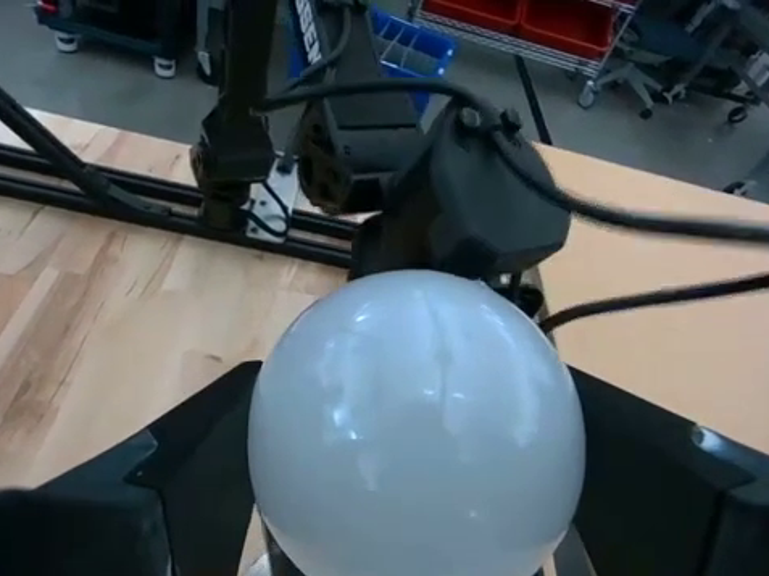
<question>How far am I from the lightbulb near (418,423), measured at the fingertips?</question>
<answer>1.2 inches</answer>
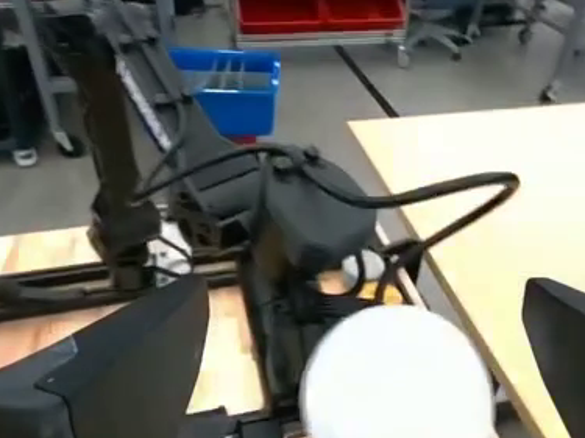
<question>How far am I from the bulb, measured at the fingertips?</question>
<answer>2.4 inches</answer>
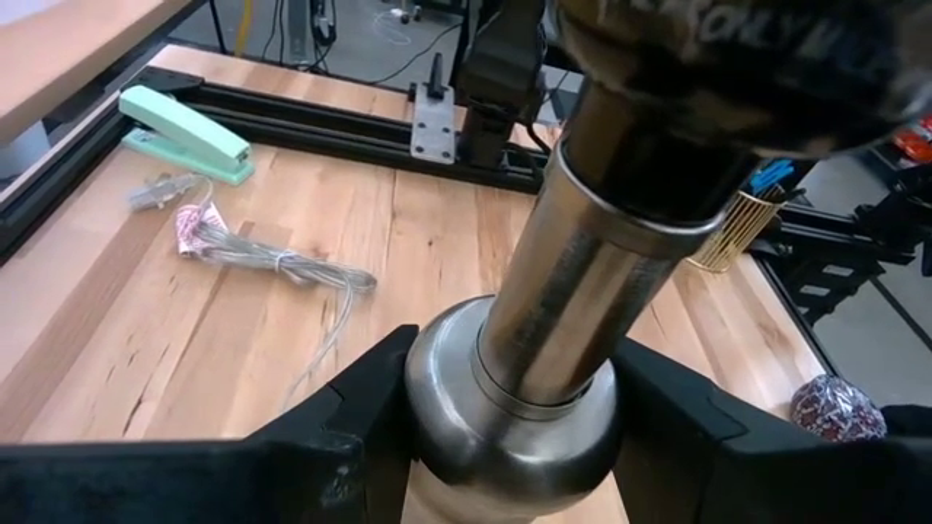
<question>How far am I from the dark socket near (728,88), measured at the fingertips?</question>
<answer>3.1 inches</answer>
